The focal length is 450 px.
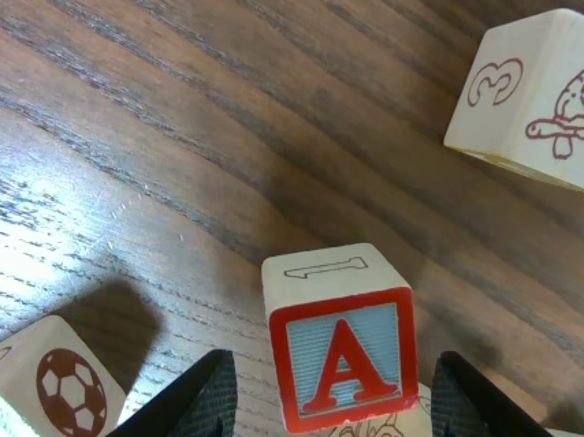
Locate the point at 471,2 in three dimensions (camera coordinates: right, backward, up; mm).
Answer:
(44, -104, 53)

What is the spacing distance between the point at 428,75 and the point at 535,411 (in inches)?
4.41

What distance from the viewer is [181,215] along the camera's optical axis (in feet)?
0.359

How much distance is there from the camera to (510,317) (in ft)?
0.417

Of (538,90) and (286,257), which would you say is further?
(286,257)

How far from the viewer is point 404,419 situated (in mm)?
108

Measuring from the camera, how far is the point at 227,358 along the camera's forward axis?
0.303 feet

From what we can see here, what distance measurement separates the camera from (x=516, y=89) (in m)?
0.086

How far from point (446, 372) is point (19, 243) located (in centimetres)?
9.8

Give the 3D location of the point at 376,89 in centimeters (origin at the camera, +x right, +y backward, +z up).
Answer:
(2.1, -10.7, 3.1)

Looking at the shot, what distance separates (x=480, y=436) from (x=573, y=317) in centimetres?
8.8

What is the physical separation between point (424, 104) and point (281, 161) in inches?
1.52

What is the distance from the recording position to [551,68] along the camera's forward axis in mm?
81

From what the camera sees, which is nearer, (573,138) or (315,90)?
(573,138)

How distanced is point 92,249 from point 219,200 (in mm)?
32

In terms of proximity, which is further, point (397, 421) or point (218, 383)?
point (397, 421)

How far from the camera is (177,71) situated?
101mm

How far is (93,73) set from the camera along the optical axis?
100 mm

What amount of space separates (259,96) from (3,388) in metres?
0.078

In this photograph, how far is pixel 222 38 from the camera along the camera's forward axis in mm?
100

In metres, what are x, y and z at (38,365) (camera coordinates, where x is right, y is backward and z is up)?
(-0.052, -0.096, -0.030)
